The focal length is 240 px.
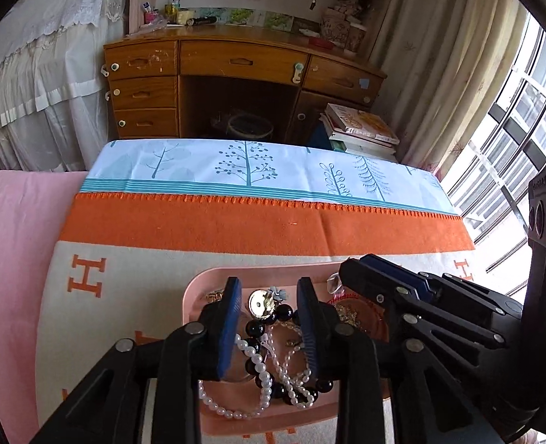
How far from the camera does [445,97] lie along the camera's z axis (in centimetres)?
48.5

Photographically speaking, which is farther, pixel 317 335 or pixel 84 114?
pixel 84 114

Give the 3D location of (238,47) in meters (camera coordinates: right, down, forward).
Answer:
(-0.121, -0.646, 0.683)

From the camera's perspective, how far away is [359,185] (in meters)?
0.35

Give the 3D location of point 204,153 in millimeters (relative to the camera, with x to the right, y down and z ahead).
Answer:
(-100, -101, 322)

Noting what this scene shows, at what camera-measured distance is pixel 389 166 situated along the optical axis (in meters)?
0.40

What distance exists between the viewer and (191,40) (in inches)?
25.07

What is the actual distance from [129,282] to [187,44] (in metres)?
0.87

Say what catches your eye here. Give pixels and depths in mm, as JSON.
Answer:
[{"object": "wooden desk", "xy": [244, 59], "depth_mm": 727}, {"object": "pink tray", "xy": [206, 278], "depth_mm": 175}, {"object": "gold brooch", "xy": [260, 303], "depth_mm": 187}, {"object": "orange-lettered blanket", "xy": [122, 265], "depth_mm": 200}]

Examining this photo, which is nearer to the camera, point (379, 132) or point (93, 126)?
point (379, 132)

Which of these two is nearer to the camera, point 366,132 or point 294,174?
point 294,174

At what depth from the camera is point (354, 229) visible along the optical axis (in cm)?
28.7

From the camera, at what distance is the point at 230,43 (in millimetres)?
667

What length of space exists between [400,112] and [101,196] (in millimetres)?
984

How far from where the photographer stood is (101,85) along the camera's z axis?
2.379ft

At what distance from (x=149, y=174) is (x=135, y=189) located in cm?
3.0

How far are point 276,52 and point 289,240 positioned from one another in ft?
2.60

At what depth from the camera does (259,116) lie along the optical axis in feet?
4.00
